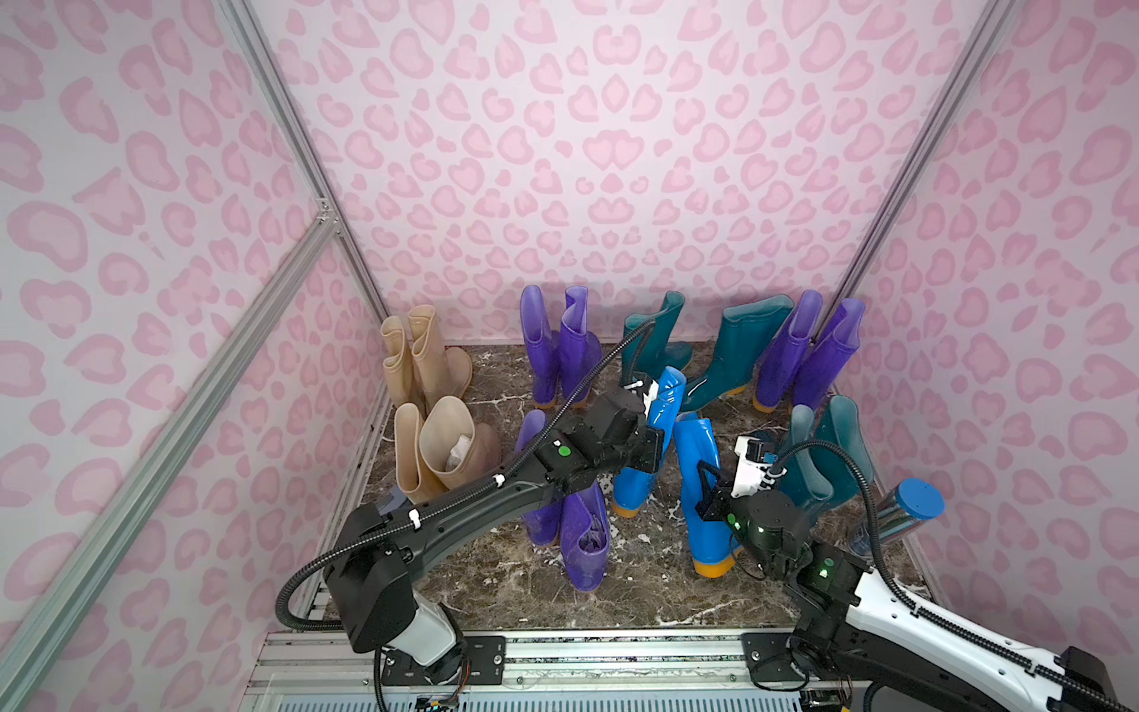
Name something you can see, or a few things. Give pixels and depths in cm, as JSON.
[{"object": "beige rain boot", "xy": [392, 329], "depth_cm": 90.1}, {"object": "beige rain boot lying", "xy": [406, 413], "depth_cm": 77.7}, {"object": "left back aluminium post", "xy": [366, 311], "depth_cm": 113.4}, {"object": "aluminium front rail", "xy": [697, 670], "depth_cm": 74.1}]
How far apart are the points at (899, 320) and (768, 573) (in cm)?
69.7
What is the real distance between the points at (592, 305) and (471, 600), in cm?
72.3
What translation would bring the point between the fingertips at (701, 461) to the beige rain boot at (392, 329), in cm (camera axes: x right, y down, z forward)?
-59.2, -24.3, 13.8
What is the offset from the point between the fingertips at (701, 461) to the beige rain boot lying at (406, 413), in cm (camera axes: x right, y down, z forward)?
-51.3, -8.2, 1.4
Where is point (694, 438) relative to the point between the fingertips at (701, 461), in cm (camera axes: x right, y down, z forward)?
-1.5, -4.1, -1.3
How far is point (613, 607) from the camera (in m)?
0.806
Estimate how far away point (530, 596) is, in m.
0.821
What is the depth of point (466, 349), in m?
1.222
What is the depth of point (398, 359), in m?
0.841
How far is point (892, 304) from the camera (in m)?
0.996
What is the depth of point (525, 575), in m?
0.846
